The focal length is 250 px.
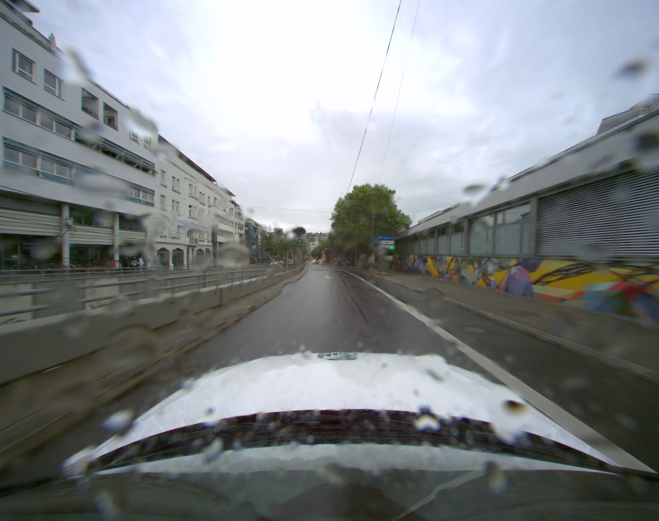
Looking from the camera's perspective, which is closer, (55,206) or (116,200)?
(55,206)

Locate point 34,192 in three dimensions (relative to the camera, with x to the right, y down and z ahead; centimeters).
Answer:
(-2232, -489, 1840)

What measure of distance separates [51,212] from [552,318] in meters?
32.8

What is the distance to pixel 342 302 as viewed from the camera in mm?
9117

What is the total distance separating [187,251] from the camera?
41.2 metres

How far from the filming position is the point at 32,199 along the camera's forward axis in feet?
62.7

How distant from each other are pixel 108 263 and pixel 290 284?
761 inches

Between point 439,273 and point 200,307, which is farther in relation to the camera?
point 439,273

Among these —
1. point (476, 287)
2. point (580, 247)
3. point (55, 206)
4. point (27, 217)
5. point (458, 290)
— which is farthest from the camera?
point (55, 206)

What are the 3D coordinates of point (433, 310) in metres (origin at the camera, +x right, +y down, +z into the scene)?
(3.09, 1.58, 7.68)

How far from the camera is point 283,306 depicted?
8441mm

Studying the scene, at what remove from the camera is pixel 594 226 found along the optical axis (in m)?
7.74

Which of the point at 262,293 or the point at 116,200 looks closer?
the point at 262,293

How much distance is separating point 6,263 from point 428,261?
3450 centimetres

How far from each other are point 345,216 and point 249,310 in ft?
101

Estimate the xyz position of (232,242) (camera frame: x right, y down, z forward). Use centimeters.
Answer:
(-2752, -434, 6659)

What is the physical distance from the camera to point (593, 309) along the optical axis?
7224 mm

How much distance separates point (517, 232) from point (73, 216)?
38.7 metres

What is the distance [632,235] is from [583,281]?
1.76m

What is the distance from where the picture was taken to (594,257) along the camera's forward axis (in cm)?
736

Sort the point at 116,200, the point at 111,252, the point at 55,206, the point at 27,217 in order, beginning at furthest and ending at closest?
the point at 111,252 > the point at 116,200 > the point at 55,206 > the point at 27,217

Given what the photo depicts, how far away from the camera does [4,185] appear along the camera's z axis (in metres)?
16.7

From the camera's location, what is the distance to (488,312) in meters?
6.93
